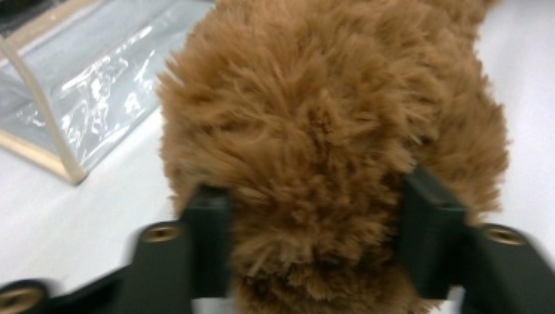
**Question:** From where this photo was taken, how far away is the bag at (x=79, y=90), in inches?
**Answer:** ~11.5 inches

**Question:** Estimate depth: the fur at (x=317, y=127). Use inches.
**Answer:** ~3.2 inches

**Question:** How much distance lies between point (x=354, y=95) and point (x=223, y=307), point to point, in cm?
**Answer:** ~13.0 centimetres

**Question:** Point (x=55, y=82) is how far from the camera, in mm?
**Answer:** ~303 millimetres

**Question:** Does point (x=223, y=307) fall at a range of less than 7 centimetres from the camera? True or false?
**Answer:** false

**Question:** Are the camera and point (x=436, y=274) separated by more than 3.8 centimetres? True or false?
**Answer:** true

